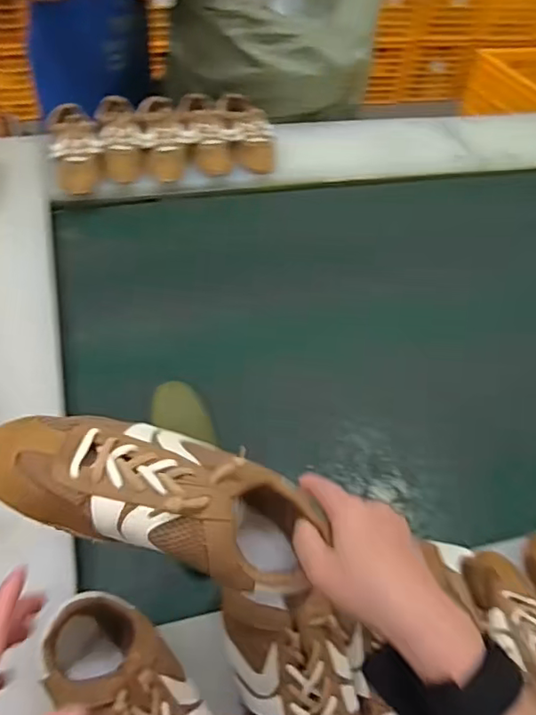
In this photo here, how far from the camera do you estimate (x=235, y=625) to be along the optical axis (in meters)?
0.533

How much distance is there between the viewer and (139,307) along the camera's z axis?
96.4 centimetres

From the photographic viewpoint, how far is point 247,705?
0.517m

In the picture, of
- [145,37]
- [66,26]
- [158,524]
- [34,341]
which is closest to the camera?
[158,524]

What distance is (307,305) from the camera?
102.2 centimetres

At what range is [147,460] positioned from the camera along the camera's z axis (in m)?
0.384

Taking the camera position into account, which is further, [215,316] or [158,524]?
[215,316]

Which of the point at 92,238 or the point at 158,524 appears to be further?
the point at 92,238

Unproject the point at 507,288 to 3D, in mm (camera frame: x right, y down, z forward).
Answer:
(359, -105, 878)

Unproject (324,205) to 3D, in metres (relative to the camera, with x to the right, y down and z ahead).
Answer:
(0.101, -0.277, 1.027)

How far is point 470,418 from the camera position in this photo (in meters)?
0.887

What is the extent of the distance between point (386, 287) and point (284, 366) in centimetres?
22.4

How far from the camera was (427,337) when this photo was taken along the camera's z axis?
3.105 feet

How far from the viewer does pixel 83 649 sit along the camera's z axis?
1.810 feet

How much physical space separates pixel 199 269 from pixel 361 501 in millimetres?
698

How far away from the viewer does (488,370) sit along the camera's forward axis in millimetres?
881

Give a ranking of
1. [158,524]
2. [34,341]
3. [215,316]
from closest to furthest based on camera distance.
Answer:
[158,524], [34,341], [215,316]

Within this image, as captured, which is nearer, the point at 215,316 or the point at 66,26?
the point at 215,316

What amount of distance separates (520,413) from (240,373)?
447 millimetres

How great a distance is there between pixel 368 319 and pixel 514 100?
154.0 centimetres

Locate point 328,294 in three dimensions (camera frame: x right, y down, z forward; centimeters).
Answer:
(10.7, -11.3, 101.6)

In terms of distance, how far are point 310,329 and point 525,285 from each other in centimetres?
34.4

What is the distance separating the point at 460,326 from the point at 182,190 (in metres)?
0.616
